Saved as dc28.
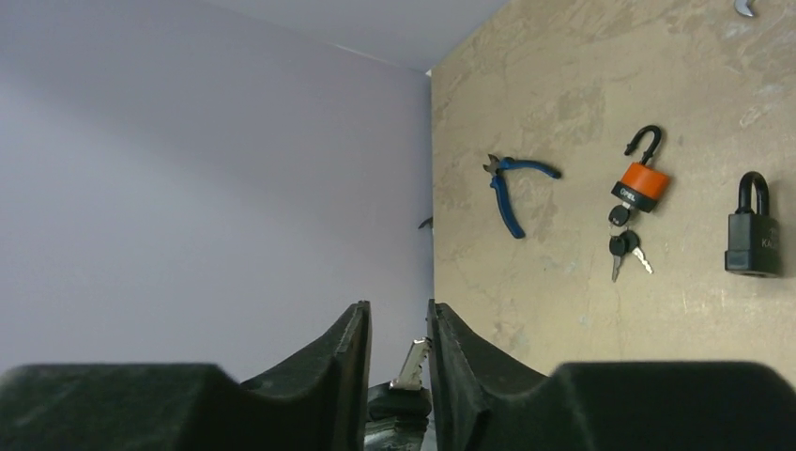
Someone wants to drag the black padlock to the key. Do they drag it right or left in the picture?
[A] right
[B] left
[B] left
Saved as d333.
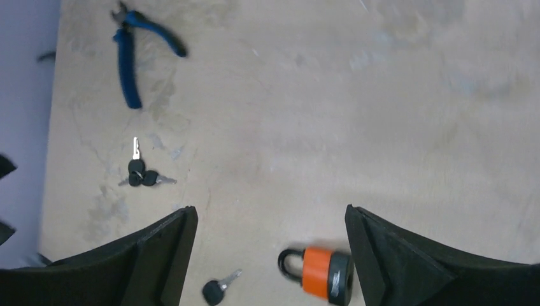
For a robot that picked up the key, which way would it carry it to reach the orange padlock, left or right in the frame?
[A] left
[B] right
[B] right
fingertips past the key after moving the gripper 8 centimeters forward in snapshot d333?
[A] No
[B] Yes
[A] No
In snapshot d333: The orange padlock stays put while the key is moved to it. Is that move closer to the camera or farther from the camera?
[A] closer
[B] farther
[A] closer
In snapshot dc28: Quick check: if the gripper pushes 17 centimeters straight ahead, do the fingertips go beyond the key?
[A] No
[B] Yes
[A] No
